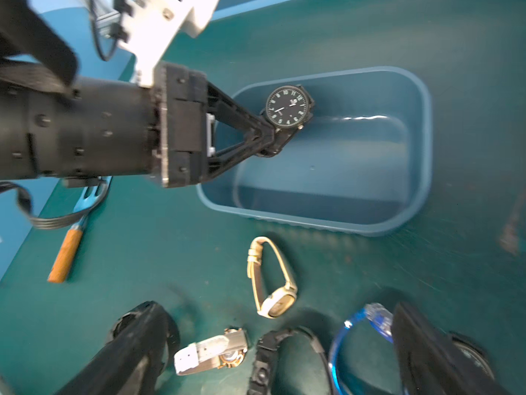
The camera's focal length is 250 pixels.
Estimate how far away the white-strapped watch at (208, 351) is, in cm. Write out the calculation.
Physical span ~ 7.2 cm
Edges: (173, 357), (247, 345)
Apparent span = sqrt((247 - 173)**2 + (357 - 345)**2) = 75 px
Depth = focal length * physical span / apparent span = 250 * 7.2 / 75 = 24.0 cm
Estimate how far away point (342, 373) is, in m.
0.226
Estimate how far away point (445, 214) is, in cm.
24.4
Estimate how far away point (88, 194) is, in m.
0.502
